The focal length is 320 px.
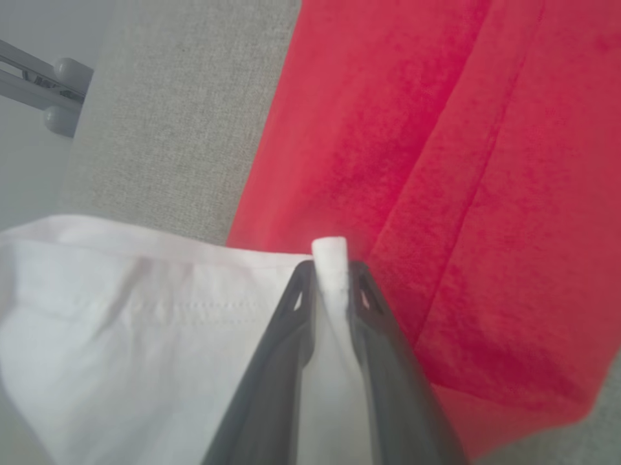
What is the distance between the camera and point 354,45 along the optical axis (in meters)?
0.118

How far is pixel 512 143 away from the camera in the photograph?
0.307 feet

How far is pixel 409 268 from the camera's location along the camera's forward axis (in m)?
0.103

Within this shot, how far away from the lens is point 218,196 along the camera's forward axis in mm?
156

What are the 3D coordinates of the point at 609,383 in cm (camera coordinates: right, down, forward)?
(9.6, 4.9, 9.2)

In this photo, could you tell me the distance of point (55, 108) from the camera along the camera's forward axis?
46.7cm

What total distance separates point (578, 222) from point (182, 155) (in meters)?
0.171

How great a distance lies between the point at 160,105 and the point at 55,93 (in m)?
0.424

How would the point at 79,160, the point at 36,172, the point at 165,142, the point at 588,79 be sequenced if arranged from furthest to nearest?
the point at 36,172
the point at 79,160
the point at 165,142
the point at 588,79

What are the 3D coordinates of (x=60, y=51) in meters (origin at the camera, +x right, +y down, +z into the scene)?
(-0.360, -0.262, 0.460)

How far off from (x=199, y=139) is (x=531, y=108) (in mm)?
146

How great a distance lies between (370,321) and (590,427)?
90 mm

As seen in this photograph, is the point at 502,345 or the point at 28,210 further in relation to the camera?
the point at 28,210

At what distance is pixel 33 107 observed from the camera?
1.468ft

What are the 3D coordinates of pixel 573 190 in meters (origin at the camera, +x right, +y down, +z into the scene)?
(0.078, -0.012, 0.086)

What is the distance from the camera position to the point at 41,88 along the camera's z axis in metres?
0.451

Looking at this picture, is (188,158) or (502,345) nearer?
(502,345)

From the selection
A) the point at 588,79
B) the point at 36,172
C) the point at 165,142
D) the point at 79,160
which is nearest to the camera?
the point at 588,79

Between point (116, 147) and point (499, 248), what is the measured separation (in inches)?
8.24

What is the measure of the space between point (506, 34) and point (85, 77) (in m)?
0.590

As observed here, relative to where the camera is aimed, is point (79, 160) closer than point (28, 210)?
Yes

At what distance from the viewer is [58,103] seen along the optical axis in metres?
0.472

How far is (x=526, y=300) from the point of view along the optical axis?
0.089 m
